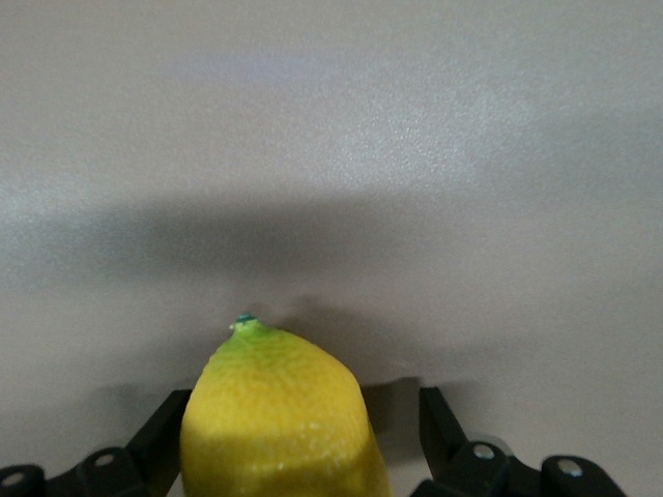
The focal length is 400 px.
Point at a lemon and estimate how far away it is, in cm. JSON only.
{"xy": [277, 425], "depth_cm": 10.4}
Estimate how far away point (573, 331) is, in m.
0.150
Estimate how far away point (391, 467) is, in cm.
15.8
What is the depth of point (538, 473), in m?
0.103
